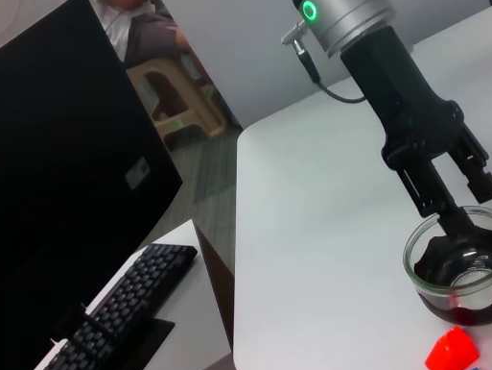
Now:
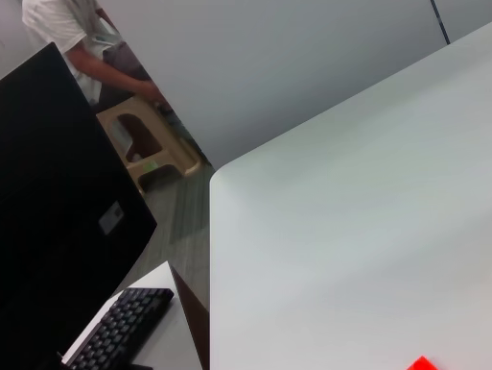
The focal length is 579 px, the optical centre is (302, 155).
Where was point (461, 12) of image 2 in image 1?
out of view
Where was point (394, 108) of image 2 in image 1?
[432, 70]
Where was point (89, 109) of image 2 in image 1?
[118, 61]
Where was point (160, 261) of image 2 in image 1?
[184, 219]
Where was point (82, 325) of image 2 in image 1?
[106, 277]
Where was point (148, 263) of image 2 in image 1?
[172, 221]
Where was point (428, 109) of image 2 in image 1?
[468, 72]
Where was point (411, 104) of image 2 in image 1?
[451, 66]
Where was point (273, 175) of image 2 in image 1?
[302, 136]
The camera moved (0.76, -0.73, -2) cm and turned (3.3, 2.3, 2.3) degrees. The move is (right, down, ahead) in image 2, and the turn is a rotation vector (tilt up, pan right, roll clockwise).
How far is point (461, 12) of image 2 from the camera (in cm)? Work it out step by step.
Same point in image 1: out of view, so can't triangulate
Depth: about 77.7 cm
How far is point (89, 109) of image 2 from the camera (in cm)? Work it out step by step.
Same point in image 1: (118, 61)
Lens distortion: small
Without the rotation = (118, 61) rotated by (-3.3, -2.3, -2.3) degrees = (91, 102)
Parallax in y = 102 - 109 = -7 px, too small to triangulate
Depth: about 86.1 cm
